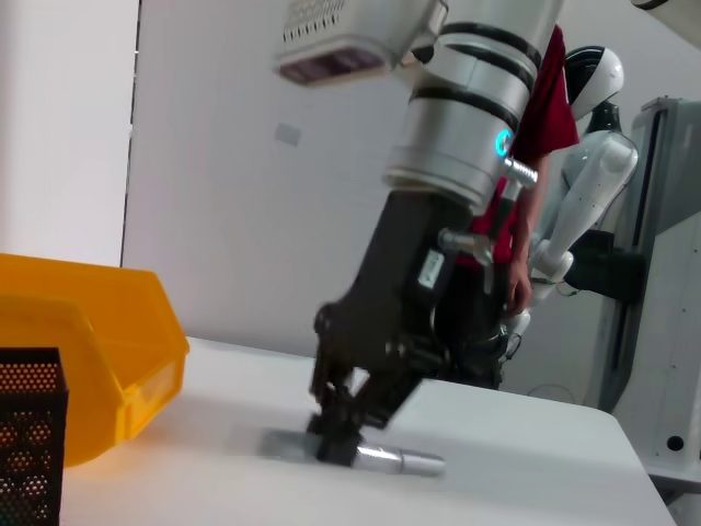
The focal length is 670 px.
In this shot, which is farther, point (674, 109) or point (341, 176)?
point (674, 109)

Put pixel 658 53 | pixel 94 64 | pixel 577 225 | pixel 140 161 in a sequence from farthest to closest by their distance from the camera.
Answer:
pixel 658 53, pixel 577 225, pixel 140 161, pixel 94 64

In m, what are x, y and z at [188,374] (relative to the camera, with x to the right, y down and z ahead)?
(-0.156, 0.110, 0.674)

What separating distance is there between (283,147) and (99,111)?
206 millimetres

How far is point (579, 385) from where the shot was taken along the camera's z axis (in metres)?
2.137

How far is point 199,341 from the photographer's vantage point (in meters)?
0.804

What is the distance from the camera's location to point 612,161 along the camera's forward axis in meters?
1.759

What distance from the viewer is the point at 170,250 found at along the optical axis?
82.5 centimetres

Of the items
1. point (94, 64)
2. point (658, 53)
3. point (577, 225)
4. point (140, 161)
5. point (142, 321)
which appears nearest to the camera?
point (142, 321)

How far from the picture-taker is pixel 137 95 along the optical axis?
31.69 inches

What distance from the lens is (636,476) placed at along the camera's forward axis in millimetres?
556

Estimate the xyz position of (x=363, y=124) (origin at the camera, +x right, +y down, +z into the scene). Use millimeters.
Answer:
(23, -164, 775)

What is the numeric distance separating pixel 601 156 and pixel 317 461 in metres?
1.514

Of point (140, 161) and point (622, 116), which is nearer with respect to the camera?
point (140, 161)

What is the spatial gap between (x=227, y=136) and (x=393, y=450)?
444 mm

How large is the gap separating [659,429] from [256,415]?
157.0cm

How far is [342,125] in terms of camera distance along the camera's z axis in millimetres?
777

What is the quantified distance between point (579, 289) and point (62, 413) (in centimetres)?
191.7

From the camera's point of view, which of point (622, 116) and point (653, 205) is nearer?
point (653, 205)

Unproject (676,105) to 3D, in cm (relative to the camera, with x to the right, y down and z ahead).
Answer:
(87.9, -42.3, 178.1)

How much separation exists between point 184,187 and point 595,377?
5.268 feet

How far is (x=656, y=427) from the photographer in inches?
71.40

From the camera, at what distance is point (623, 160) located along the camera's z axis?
1.758 meters
